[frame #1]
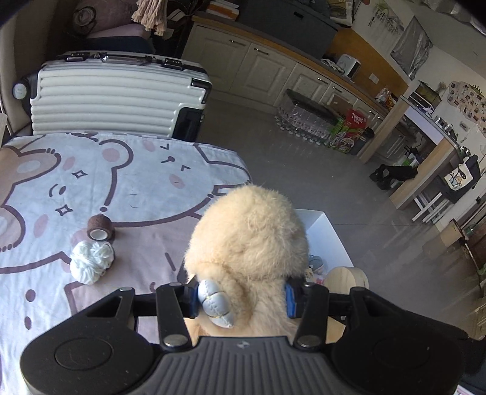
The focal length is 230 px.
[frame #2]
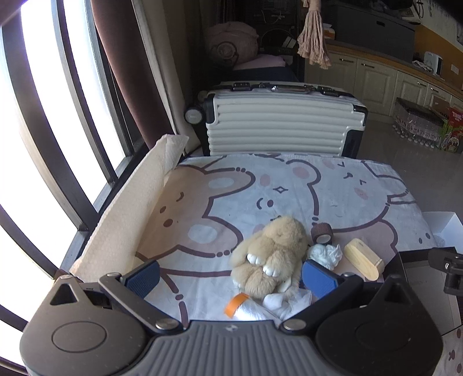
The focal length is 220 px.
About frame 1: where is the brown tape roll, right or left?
Left
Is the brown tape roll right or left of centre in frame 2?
Right
